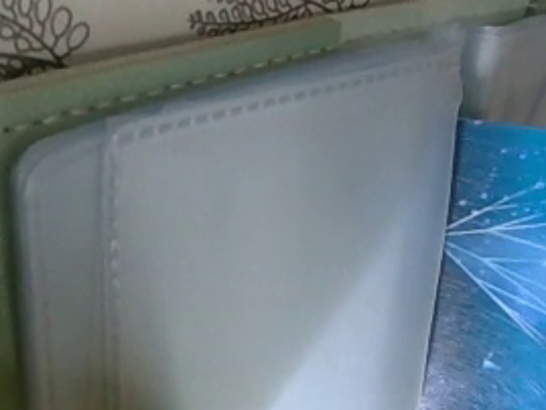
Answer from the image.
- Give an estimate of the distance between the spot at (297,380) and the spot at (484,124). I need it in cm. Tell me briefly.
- The distance is about 4.5cm.
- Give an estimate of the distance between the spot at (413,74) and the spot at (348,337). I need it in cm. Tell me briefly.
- The distance is about 3.8cm.
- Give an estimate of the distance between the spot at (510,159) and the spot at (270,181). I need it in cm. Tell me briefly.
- The distance is about 4.1cm.
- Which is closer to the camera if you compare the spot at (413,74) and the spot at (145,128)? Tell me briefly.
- The spot at (145,128).
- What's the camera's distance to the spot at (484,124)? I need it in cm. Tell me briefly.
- Close to 11.8cm.
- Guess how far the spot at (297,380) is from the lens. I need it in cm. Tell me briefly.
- The spot at (297,380) sits about 10.8cm away.
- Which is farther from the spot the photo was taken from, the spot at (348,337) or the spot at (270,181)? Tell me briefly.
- The spot at (348,337) is more distant.
